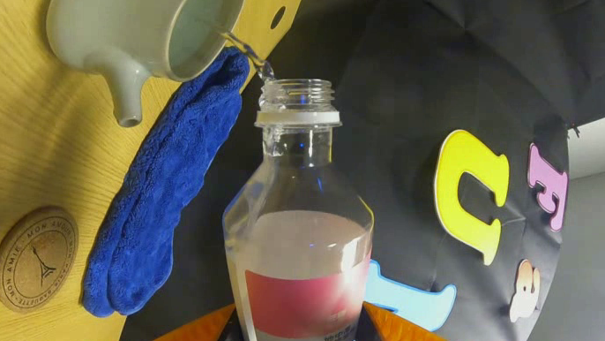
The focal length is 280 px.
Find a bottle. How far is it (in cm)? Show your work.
Pixel: (297, 219)
Edge pixels: (225, 240), (370, 240)
Size in the image = 370 - 225 = 145 px
Physical size ≈ 5.0 cm
Distance = focal length * physical size / size in the image = 280 * 5.0 / 145 = 9.7 cm
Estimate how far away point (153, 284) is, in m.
0.309
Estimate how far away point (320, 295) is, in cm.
8.8
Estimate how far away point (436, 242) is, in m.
0.609
